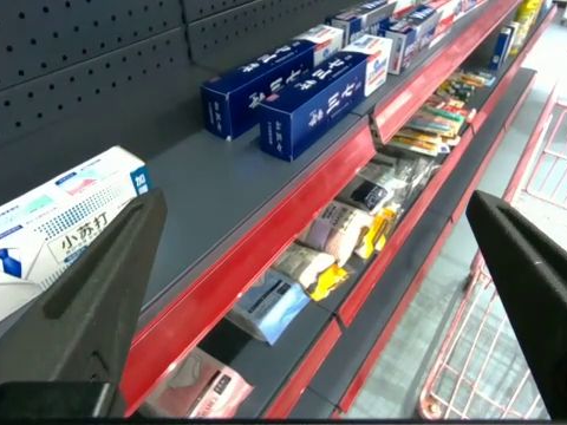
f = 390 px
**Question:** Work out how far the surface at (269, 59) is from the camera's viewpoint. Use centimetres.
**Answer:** 44.3 cm.

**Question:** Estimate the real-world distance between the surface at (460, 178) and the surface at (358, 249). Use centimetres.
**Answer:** 103.2 cm.

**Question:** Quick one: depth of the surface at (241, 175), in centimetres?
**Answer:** 37.4 cm.

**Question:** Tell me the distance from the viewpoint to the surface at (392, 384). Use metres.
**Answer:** 1.155 m.

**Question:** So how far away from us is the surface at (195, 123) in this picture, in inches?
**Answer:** 18.0 in.

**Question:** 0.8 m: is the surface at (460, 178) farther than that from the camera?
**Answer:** Yep.

